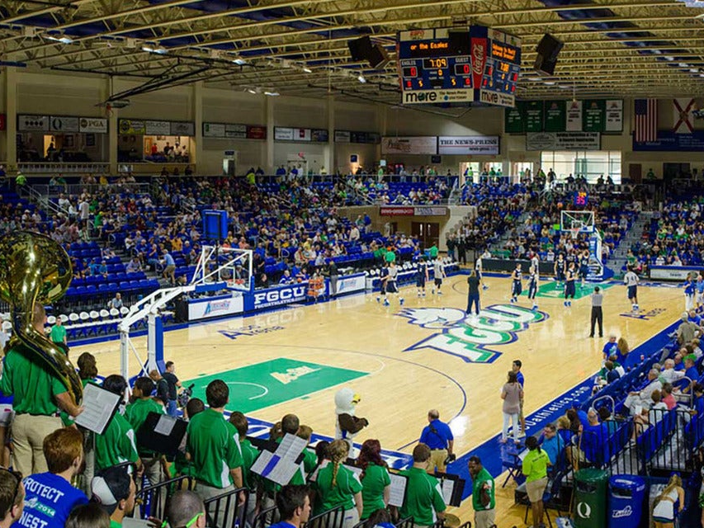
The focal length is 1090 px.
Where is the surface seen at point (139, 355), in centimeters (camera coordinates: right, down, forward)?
(-419, 181, 2217)

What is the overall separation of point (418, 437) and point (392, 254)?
19.1m

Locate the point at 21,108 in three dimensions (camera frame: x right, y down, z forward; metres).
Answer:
(-11.26, -5.34, 38.65)

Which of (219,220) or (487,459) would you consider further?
(219,220)

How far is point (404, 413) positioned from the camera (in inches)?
665

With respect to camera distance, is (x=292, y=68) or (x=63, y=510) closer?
(x=63, y=510)

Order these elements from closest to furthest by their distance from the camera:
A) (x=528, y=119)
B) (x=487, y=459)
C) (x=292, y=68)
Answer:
(x=487, y=459) < (x=292, y=68) < (x=528, y=119)

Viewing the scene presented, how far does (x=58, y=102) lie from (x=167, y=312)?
61.1 feet

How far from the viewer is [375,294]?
32747 millimetres

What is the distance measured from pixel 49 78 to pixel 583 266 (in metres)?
19.6

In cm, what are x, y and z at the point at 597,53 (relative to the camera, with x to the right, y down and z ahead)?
(695, -598, 3027)

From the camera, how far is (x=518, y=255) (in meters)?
39.5

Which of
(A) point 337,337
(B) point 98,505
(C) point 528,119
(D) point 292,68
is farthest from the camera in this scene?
(C) point 528,119

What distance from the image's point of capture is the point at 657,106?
4702 cm

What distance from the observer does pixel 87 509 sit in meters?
4.48

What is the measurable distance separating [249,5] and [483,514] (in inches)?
621

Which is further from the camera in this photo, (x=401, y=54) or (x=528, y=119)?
(x=528, y=119)

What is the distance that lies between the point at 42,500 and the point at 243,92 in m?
41.7

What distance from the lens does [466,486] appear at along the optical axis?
12.8 meters

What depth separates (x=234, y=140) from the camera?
152 feet

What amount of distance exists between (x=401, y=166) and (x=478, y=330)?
93.0 feet

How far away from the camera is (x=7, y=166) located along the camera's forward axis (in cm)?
3786

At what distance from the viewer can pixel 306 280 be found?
31.0m
